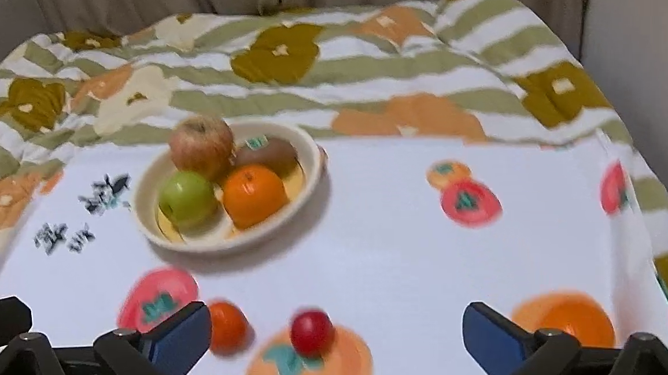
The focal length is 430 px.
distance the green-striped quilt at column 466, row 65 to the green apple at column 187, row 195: 715mm
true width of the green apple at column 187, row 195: 52mm
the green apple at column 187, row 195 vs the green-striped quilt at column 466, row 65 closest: the green apple
